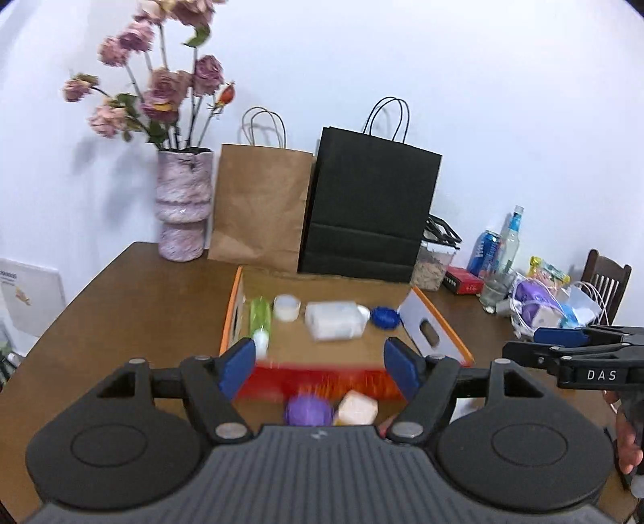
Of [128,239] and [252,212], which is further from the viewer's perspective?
[128,239]

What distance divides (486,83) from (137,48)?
790mm

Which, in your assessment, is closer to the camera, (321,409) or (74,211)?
(321,409)

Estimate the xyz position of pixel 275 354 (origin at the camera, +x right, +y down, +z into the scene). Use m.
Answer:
(-0.066, 0.122, 0.416)

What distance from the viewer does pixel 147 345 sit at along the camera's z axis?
0.368 meters

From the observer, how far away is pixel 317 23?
1.678ft

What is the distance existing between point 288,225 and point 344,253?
0.133 m

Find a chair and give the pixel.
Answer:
(605, 282)

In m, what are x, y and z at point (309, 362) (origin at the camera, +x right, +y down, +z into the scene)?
(-0.016, 0.133, 0.414)

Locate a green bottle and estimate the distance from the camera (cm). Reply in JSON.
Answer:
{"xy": [260, 313], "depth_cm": 45.8}

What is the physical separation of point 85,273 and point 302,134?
0.746 meters

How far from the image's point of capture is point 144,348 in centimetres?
36.0

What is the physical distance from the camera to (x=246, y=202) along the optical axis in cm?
62.4

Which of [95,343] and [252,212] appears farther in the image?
[252,212]

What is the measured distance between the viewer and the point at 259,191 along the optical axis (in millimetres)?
615

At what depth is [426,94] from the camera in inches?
23.67

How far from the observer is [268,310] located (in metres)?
0.470

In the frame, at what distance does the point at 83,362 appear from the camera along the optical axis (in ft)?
0.974

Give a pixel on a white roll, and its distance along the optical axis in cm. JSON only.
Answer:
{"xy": [286, 307], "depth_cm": 49.2}

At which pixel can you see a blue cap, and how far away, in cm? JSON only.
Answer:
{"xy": [385, 317], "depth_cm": 52.9}

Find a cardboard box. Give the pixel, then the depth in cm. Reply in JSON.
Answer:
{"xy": [442, 323], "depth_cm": 44.8}

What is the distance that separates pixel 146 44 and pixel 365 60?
1.529 feet

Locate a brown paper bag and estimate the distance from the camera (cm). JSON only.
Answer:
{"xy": [261, 206], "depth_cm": 62.4}
